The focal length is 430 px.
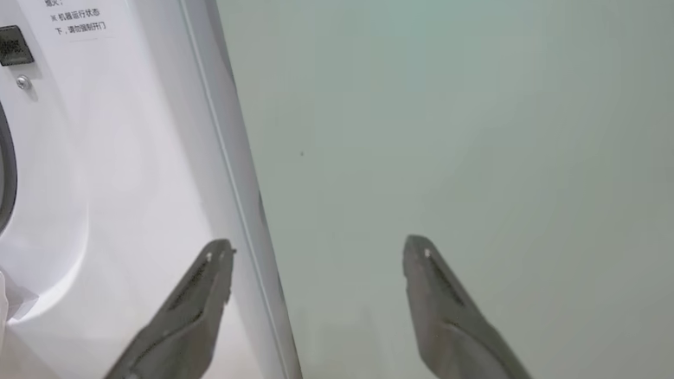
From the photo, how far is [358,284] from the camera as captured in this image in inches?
12.24

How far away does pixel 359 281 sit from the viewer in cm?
31.0

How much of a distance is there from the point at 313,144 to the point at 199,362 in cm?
17.7

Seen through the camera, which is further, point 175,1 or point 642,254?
point 642,254

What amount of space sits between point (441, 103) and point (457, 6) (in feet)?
0.16

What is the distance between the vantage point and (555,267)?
0.943 feet

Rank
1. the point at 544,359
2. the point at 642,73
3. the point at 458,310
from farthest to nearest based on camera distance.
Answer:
the point at 544,359 → the point at 642,73 → the point at 458,310

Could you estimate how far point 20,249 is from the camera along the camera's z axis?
0.35 metres

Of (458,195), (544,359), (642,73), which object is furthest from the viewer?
(544,359)

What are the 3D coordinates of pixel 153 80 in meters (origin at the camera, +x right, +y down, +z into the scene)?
(-0.100, -0.059, 0.223)

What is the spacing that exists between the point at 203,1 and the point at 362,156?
0.12 meters

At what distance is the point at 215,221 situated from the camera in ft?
0.94

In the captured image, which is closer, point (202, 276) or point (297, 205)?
point (202, 276)

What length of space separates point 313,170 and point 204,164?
7.1 cm

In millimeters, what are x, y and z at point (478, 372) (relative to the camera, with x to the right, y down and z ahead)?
(24, 31, 73)

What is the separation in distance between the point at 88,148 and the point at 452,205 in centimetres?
22.9

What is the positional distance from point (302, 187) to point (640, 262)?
0.23 m

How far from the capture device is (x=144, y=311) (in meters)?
0.35

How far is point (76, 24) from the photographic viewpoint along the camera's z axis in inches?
8.14

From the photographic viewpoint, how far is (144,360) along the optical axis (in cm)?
6.9

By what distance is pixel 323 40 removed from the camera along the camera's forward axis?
0.21 meters

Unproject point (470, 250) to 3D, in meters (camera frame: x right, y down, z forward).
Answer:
(0.088, 0.041, 0.284)

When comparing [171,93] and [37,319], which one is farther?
[37,319]
